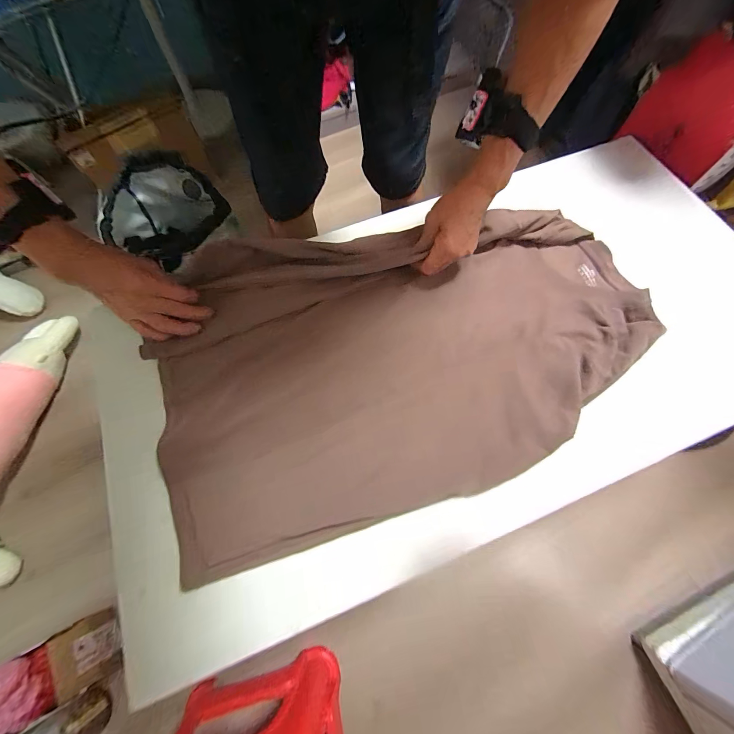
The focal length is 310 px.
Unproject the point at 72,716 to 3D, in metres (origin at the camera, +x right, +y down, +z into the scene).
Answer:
(-0.568, 0.673, 0.599)

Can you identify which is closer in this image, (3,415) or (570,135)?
(570,135)

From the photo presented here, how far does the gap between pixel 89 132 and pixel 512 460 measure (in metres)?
1.367

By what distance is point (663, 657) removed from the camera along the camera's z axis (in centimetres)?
60.0

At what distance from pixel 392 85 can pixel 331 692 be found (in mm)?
1077

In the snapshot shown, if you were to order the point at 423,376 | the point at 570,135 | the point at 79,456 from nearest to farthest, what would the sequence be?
the point at 423,376 → the point at 570,135 → the point at 79,456

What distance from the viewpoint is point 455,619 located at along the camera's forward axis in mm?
878

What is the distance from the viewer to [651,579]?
0.684 meters

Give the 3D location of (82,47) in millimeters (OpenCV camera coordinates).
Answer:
(-763, -854, 831)

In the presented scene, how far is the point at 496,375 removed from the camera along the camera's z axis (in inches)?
16.35

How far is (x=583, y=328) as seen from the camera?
0.439m

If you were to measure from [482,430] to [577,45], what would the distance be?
0.390 meters

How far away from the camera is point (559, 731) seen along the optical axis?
0.679m

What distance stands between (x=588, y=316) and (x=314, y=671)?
809mm

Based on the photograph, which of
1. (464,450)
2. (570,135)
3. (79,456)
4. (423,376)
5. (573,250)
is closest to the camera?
(464,450)

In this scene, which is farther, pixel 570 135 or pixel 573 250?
pixel 570 135

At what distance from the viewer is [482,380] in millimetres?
411

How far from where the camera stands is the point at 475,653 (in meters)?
0.822

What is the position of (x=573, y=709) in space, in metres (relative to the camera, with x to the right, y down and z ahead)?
(0.450, 0.749, 0.679)

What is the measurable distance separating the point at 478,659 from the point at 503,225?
1.040 meters

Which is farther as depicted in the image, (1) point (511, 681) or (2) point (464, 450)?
(1) point (511, 681)

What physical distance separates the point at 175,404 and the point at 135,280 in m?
0.168

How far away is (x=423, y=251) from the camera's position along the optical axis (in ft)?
1.412
